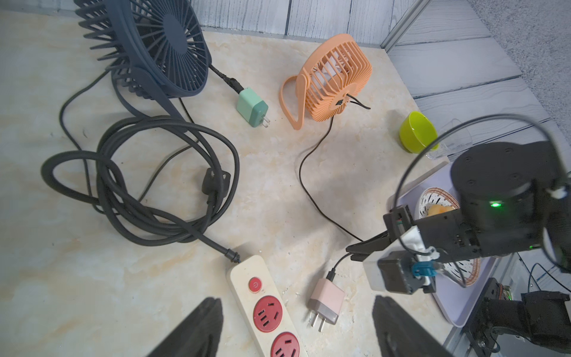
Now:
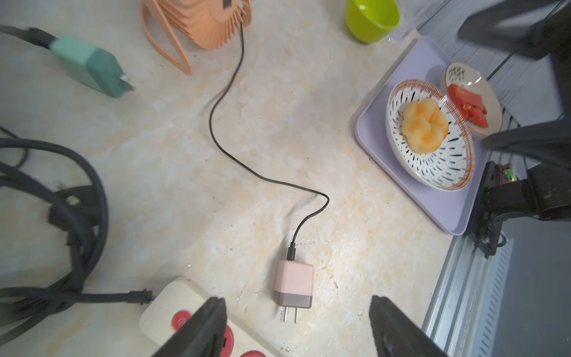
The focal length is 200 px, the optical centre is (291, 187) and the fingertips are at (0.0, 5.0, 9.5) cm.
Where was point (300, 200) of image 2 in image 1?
[342, 240]
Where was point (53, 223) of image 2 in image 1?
[198, 185]
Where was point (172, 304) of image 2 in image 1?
[252, 270]
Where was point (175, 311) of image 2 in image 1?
[252, 275]
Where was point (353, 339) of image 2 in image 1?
out of view
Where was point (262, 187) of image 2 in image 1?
[320, 219]
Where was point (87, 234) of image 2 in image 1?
[220, 200]
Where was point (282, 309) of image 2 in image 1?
[311, 317]
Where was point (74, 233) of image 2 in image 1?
[215, 196]
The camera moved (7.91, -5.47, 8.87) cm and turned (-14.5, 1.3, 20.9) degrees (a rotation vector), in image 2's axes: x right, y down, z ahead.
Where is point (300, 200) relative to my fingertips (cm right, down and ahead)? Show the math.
In image 1: (342, 240)
Lens distortion: small
With the camera's turn undone = (342, 240) rotated by (14.5, -1.3, -20.9) degrees = (342, 169)
Disparity in x = 342 - 300 = 42 px
Pixels from centre = 342 - 291 = 51 px
Depth = (focal length * move right - pixels from centre * move ahead) / disparity = (200 * 7.91 - 51 * 8.87) / 42 = (1582 - 452.37) / 42 = 1129.63 / 42 = 26.9 cm
Right of the camera = (x - centre x) * depth / focal length = (300 - 291) * 26.9 / 200 = 1.2 cm
Down from the camera = (y - centre y) * depth / focal length = (200 - 187) * 26.9 / 200 = 1.7 cm
From the fingertips = (right, down, depth) - fingertips = (1.2, 1.7, 26.9) - (0.0, 5.0, 9.5) = (1.2, -3.3, 17.4) cm
Between the fingers? no
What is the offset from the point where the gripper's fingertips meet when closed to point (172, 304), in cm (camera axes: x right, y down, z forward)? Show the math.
In image 1: (252, 270)
Lens distortion: small
With the camera's turn undone = (252, 270) rotated by (14.5, -1.3, -20.9) degrees = (272, 225)
Disparity in x = 272 - 172 = 100 px
Pixels from centre = 272 - 291 = -19 px
Depth = (focal length * move right - pixels from centre * move ahead) / disparity = (200 * 7.91 - (-19) * 8.87) / 100 = (1582 - (-168.53)) / 100 = 1750.53 / 100 = 17.5 cm
Right of the camera ~ -10.4 cm
Down from the camera ~ 9.5 cm
From the fingertips = (right, down, depth) - fingertips = (-10.4, 9.5, 17.5) - (0.0, 5.0, 9.5) = (-10.4, 4.5, 8.0) cm
Between the fingers? no
